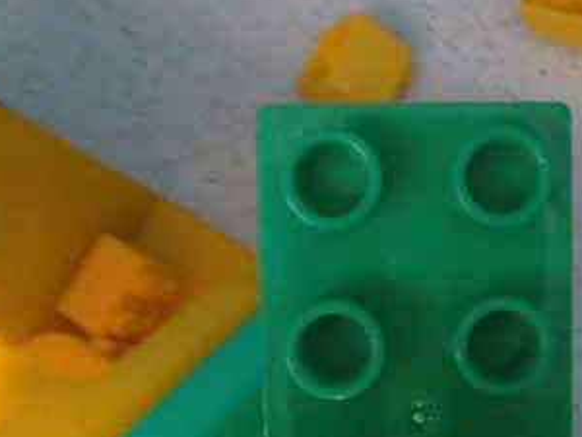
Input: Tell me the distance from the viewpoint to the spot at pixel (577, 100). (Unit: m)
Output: About 0.300 metres.
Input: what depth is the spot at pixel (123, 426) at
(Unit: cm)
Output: About 13.3 centimetres.
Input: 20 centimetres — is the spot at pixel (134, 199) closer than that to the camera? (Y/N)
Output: N.
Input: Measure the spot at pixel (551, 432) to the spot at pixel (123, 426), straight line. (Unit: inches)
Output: About 3.3 inches.
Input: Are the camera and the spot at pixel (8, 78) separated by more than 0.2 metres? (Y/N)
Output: Y.
